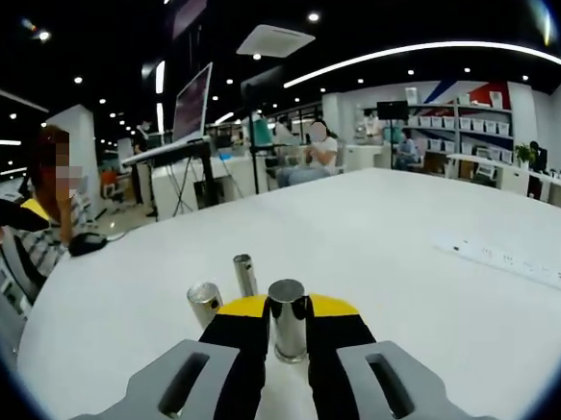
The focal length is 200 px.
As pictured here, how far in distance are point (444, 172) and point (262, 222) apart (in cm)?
493.8

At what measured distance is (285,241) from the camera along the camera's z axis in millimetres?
290

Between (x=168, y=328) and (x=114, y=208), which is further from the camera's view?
(x=114, y=208)

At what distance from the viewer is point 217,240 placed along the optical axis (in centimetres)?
30.9

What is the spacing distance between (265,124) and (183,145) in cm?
135.4

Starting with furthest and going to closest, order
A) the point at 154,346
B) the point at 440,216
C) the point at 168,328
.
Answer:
the point at 440,216 > the point at 168,328 > the point at 154,346

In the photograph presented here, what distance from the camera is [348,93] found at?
5.214 meters

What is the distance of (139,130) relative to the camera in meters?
2.533

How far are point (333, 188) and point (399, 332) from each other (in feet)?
1.533

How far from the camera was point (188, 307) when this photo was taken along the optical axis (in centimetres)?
16.9

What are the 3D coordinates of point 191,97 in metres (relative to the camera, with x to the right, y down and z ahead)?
(-0.301, -0.379, 0.566)

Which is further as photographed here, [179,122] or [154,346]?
[179,122]

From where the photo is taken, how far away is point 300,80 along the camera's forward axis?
4.436 metres

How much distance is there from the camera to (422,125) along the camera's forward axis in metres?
3.685

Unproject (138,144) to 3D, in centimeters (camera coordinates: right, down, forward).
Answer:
(-232.0, -104.9, 259.8)

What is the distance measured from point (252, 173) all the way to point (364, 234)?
182.2 cm

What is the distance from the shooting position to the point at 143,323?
5.51 inches

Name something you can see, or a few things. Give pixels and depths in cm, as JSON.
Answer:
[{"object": "metal pin", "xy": [288, 330], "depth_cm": 10.9}]
